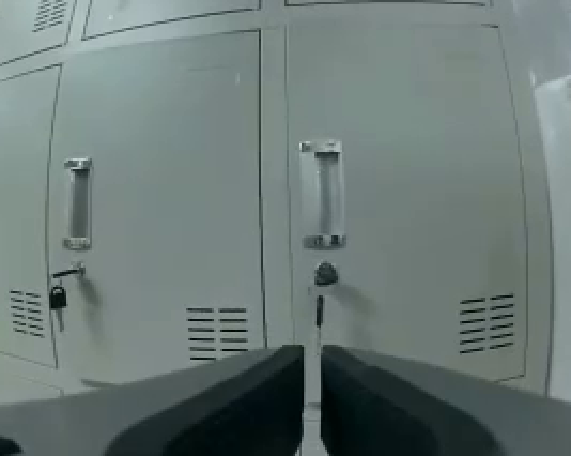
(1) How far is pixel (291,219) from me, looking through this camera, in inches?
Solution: 13.3 in, roughly.
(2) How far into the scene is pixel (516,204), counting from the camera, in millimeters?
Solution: Looks like 303 mm.
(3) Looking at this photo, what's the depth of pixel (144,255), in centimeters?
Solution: The depth is 35.7 cm.
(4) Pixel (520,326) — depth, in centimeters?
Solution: Depth: 30.6 cm.
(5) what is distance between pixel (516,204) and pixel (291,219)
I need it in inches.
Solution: My estimate is 9.8 in.
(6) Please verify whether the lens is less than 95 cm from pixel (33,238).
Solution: yes
